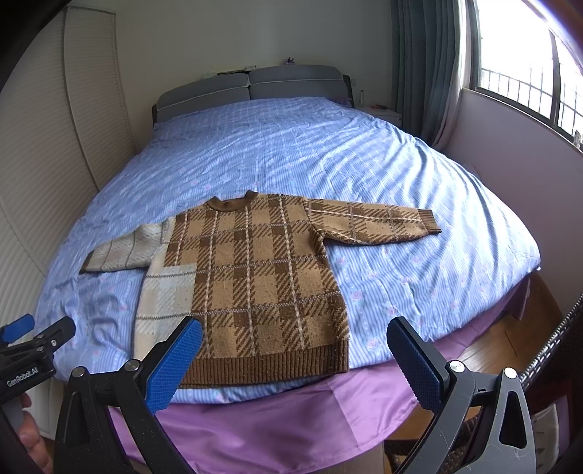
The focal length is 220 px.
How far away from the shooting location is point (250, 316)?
0.362 m

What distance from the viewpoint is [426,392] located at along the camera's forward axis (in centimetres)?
6.5

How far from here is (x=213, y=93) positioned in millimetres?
1539

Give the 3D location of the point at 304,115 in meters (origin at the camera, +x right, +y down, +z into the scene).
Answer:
(0.068, -0.907, 1.300)

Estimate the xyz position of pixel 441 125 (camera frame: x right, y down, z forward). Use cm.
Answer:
(120.6, -103.3, 133.1)

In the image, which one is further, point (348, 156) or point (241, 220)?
point (348, 156)

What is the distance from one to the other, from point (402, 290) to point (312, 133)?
852 mm

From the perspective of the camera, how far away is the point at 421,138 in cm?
166.6

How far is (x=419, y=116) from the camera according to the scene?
1640 mm

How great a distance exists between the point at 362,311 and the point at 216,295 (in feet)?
0.852

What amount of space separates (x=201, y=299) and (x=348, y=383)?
289mm

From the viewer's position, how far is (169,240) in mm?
481

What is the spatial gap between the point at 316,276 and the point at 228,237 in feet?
0.701

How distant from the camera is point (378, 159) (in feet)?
2.341

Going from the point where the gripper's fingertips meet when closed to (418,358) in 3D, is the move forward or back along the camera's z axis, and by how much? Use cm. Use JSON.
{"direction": "back", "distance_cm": 5.3}

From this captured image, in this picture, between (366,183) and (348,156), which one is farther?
(348,156)

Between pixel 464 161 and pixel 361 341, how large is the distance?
1830mm

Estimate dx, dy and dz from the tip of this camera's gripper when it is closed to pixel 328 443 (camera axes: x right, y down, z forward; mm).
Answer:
(41, 207, 76)

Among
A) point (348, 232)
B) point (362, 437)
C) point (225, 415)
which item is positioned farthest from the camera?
point (348, 232)

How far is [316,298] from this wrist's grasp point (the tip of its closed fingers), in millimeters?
240

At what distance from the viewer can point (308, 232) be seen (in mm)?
465

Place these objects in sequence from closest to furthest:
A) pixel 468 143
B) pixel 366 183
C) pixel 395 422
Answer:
1. pixel 395 422
2. pixel 366 183
3. pixel 468 143

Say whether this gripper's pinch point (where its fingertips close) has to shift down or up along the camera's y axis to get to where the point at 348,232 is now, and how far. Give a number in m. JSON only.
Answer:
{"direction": "up", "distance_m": 0.077}

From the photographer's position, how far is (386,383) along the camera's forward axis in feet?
0.920

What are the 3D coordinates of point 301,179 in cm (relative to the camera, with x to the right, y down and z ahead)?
(2.1, -20.5, 62.5)

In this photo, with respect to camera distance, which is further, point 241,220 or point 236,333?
point 241,220

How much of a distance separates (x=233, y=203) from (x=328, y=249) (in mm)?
272
